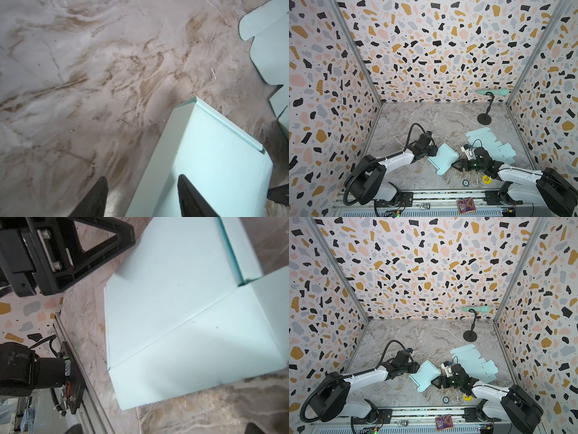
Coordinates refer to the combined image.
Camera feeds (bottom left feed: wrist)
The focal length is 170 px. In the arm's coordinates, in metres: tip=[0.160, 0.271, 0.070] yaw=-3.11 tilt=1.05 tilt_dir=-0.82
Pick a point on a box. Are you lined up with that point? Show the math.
Box: at (187, 302)
Going straight down, the gripper lands at: (217, 417)
Error right in the picture ≈ 0.013 m (measured parallel to the ground, though from here the point appears left of the landing spot)
Error up in the picture ≈ 0.071 m
Picture right, in the arm's axes = (cos(yaw), sin(yaw)) = (cos(-3.11), sin(-3.11)) = (-1.000, -0.032)
Picture up, in the arm's axes = (-sin(yaw), cos(yaw)) = (0.032, -1.000)
Move = error right * picture right + error up * picture up = 0.013 * (-1.000, -0.032) + 0.071 * (0.032, -1.000) = (-0.011, -0.071) m
New position = tip + move = (0.160, 0.271) + (-0.011, -0.071) = (0.149, 0.200) m
Length of the move = sqrt((-0.011)^2 + (-0.071)^2) = 0.072 m
Lined up (within 0.02 m)? 0.072 >= 0.02, so no
